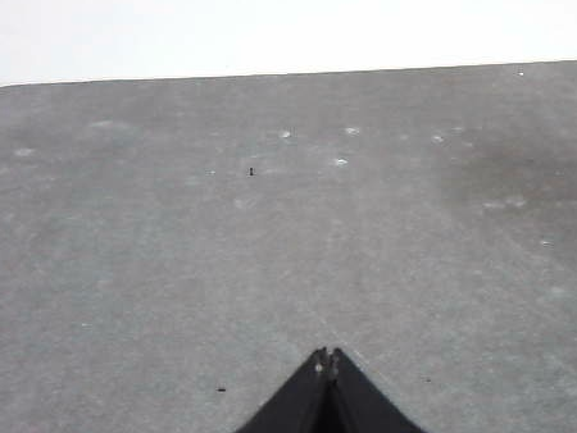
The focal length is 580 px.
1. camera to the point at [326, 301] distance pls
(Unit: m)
~0.330 metres
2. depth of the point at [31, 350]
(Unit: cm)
~31.0 centimetres
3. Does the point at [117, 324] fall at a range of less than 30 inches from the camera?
Yes
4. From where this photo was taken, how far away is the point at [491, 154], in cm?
~49.3 centimetres
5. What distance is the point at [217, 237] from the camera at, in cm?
~39.8 centimetres
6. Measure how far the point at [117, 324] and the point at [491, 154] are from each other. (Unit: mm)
~336 millimetres
